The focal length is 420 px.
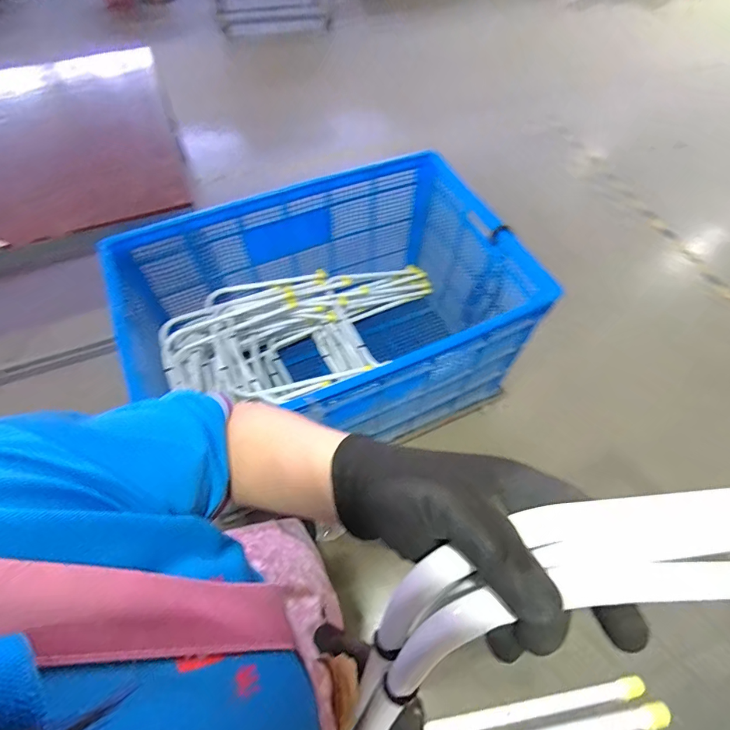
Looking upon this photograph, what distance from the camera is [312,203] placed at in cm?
130.1

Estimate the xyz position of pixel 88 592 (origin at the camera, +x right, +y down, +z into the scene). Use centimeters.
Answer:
(-11.4, 9.4, 17.2)

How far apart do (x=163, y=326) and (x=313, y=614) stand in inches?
43.34

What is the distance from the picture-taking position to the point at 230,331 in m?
1.371

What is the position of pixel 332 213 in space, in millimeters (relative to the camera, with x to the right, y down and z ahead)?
(-107, -501, 1372)

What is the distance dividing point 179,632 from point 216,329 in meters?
1.217

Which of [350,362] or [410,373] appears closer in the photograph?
[410,373]

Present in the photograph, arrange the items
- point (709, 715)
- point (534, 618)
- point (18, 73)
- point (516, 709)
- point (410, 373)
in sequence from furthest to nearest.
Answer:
point (18, 73) → point (709, 715) → point (410, 373) → point (516, 709) → point (534, 618)

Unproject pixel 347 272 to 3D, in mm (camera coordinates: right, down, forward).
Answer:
(-70, -363, 1631)

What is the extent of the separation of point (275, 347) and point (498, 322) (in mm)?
839

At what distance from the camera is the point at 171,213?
3.956 ft

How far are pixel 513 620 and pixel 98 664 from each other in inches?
6.76

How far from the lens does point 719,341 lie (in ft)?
6.276

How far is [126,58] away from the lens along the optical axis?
1.550 m

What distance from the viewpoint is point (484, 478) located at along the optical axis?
204 mm

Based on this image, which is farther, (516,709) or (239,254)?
(239,254)

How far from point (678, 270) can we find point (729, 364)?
1.633 feet

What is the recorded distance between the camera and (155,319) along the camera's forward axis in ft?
4.271

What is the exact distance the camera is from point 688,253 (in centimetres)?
199.4

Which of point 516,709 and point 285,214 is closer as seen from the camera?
point 516,709

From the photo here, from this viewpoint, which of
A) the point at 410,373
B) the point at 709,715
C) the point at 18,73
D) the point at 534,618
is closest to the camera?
the point at 534,618

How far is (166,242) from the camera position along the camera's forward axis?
117.7cm

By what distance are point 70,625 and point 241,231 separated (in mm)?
1229
